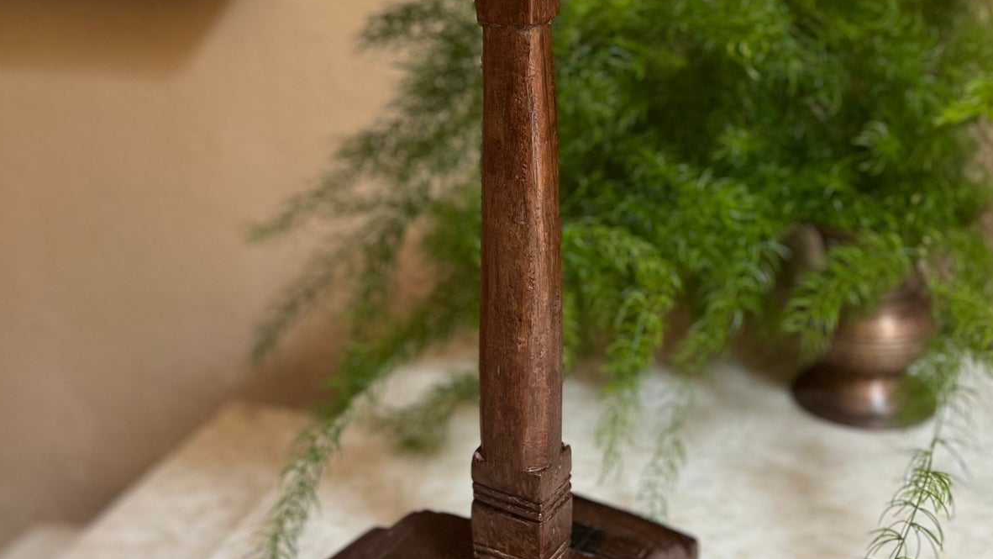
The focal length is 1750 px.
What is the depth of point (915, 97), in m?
1.011
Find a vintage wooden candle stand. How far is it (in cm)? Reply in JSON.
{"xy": [525, 552], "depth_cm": 84.2}
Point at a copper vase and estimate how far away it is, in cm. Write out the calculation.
Pixel: (873, 362)
Opposite edges: (842, 424), (915, 275)
Apparent span = sqrt((915 - 842)**2 + (424 - 275)**2) = 166 px
Actual span ~ 10.2 cm
Distance = focal length * actual span / apparent span = 1750 * 10.2 / 166 = 107.5 cm
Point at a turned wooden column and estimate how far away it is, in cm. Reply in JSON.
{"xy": [522, 236], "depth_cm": 81.3}
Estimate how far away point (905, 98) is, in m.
1.023
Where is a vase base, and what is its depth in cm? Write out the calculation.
Pixel: (861, 398)
Opposite edges: (791, 387), (932, 409)
Apparent span = sqrt((932 - 791)**2 + (409 - 387)**2) = 143 px
Actual span ~ 8.8 cm
Distance = focal length * actual span / apparent span = 1750 * 8.8 / 143 = 107.7 cm
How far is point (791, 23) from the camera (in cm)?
104.3
